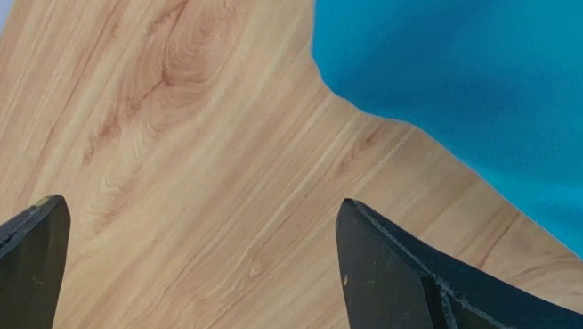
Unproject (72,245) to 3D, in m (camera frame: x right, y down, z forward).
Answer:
(-0.146, 0.054, 0.370)

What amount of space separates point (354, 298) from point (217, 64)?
0.182 metres

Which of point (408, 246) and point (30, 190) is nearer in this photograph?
point (408, 246)

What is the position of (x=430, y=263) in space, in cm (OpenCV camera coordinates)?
(2.3, 1.7, 10.5)

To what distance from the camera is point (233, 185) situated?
0.956 ft

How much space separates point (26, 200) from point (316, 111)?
248 millimetres

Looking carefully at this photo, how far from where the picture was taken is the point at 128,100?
32.7cm

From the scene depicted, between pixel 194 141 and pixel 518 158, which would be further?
pixel 194 141

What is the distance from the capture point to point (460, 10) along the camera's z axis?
0.716ft

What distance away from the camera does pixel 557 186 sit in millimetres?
210

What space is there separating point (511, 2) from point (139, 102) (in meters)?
0.199

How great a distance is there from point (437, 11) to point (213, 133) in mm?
126

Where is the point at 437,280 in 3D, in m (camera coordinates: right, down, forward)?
(0.022, 0.018, 0.096)

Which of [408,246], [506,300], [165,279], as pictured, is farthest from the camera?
[165,279]

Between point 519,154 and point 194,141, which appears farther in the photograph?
point 194,141

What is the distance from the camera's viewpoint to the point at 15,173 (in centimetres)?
40.1

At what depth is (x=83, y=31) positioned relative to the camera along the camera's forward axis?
0.343m

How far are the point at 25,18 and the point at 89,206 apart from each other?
14.1 cm

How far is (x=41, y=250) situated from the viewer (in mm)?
117

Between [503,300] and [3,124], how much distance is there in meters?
0.402

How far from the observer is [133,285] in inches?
13.41

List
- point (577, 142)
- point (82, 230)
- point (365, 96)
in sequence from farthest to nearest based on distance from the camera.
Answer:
point (82, 230) > point (365, 96) > point (577, 142)

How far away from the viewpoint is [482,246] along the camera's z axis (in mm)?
230
